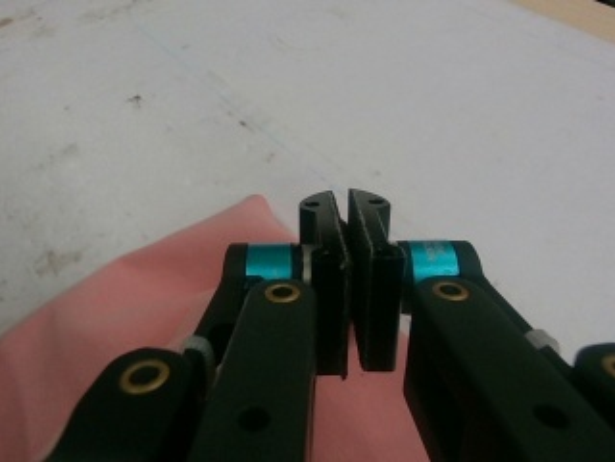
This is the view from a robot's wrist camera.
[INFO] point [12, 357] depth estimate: 17 centimetres.
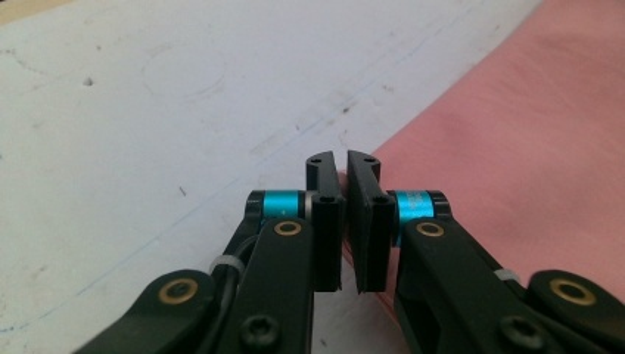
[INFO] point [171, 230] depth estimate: 14 centimetres.
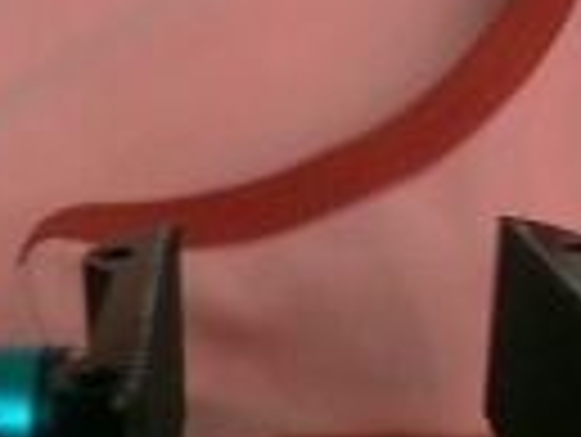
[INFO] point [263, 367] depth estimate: 13 centimetres.
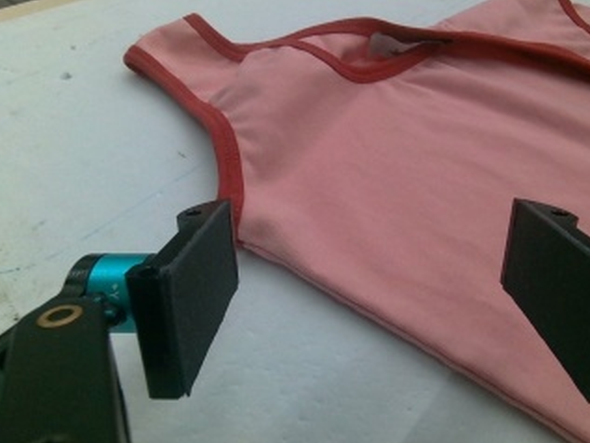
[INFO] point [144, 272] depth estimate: 7 centimetres.
